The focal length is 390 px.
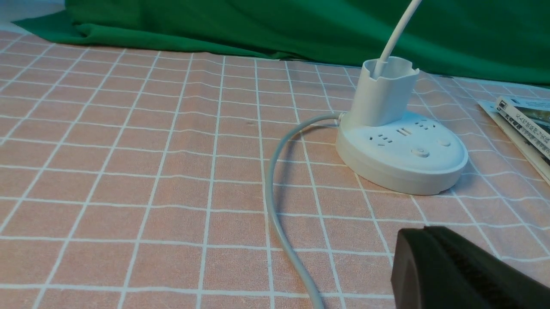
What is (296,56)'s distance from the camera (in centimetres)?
62.5

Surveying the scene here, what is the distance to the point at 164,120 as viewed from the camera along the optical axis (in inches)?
16.74

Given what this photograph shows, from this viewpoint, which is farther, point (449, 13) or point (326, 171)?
point (449, 13)

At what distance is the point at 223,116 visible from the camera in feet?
1.47

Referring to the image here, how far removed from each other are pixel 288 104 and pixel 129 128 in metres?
0.20

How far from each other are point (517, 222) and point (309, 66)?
368 mm

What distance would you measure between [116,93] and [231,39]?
216 mm

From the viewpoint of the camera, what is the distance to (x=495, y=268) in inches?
3.71

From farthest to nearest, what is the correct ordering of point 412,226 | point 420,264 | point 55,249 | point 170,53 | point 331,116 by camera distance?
1. point 170,53
2. point 331,116
3. point 412,226
4. point 55,249
5. point 420,264

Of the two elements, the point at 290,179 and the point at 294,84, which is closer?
the point at 290,179

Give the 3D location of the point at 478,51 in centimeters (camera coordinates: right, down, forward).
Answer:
(32.8, -17.5, 63.4)

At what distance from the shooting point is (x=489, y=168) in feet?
1.40

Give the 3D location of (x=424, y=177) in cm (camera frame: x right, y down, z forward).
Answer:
(13.7, 1.7, 36.1)

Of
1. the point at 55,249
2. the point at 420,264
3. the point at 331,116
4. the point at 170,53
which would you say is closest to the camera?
the point at 420,264

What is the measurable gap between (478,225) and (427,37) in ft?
1.23

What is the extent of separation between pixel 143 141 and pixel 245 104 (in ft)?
0.46

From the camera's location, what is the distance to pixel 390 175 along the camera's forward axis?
36.6cm

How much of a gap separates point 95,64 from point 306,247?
1.285 feet

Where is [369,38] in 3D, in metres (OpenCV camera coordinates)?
(0.144, -0.189, 0.606)

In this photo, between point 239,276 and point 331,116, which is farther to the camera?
point 331,116

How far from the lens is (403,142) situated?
392 mm

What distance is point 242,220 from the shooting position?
0.32 m

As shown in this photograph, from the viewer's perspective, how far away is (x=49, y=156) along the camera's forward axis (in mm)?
351
